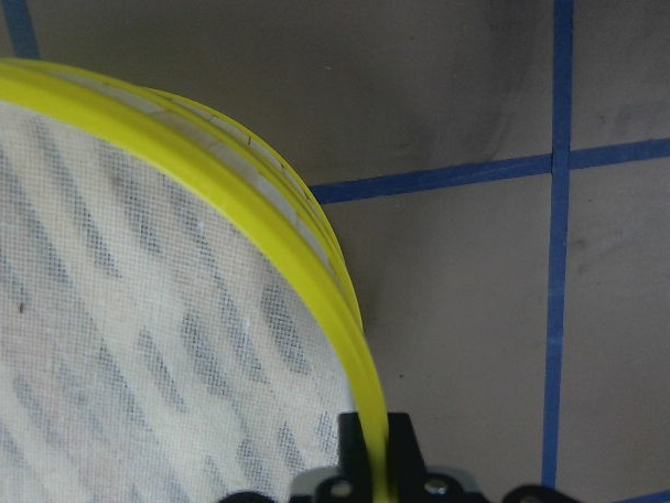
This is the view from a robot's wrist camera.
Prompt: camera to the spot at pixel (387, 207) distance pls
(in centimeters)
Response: About 25.6 cm

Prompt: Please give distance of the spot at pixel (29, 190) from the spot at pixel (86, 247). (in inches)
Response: About 1.0 in

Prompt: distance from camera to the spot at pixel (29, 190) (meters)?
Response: About 0.165 m

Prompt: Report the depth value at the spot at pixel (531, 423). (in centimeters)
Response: About 30.7 cm

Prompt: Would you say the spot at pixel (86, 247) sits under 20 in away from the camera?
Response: Yes

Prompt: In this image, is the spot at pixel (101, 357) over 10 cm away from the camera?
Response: Yes

